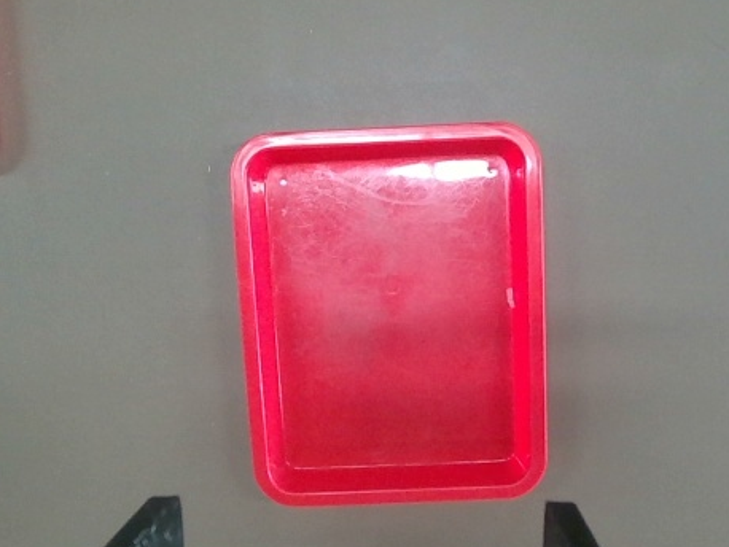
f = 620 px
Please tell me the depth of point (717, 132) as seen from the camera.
20.8 inches.

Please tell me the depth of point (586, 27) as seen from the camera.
20.9 inches.

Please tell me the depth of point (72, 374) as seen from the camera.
23.6 inches.

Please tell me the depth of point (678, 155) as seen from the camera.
21.0 inches.

